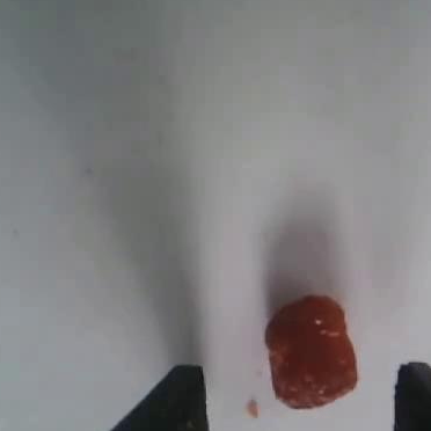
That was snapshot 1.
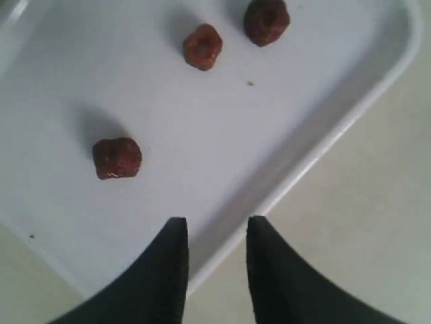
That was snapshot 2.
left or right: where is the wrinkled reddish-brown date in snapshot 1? right
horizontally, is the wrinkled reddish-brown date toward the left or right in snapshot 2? left
